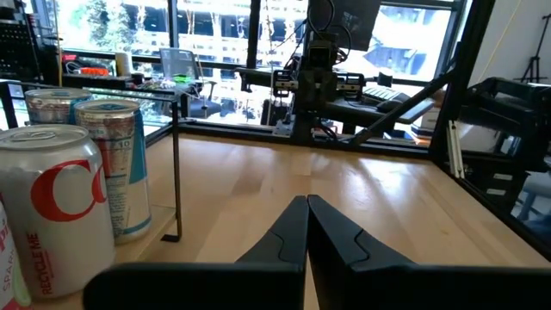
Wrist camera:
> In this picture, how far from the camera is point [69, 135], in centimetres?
19.9 centimetres
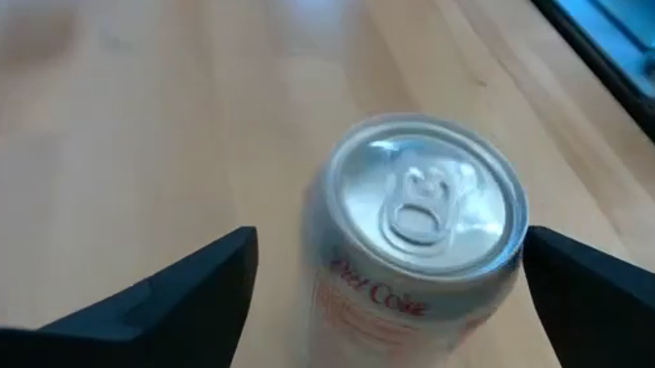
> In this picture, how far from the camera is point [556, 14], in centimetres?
41.1 centimetres
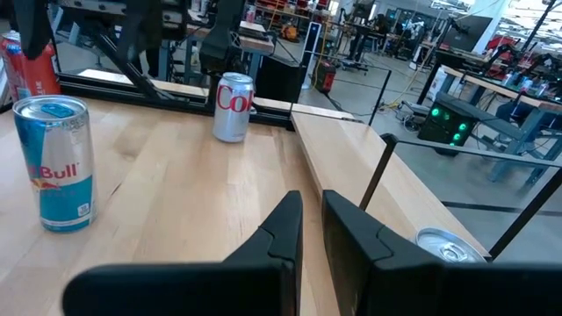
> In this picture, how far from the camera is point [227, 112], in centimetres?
52.0 centimetres
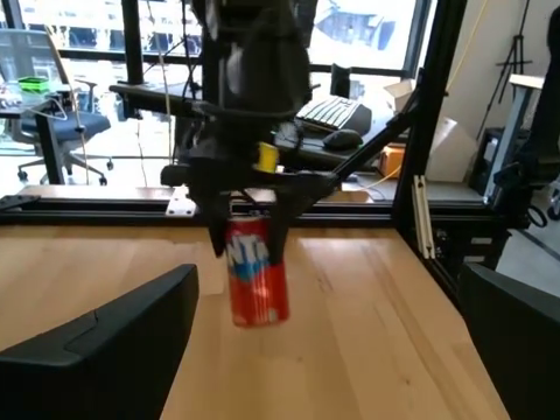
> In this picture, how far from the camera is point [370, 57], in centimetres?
338.3 centimetres
